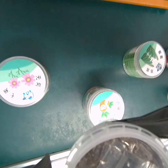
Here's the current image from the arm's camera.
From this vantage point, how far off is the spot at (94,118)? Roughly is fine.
Maybe 29 centimeters.
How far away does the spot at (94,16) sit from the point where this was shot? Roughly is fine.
37 centimeters.
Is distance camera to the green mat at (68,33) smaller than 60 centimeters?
yep
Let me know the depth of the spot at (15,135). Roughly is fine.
Around 35 centimeters.
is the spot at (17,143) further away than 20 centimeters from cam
yep
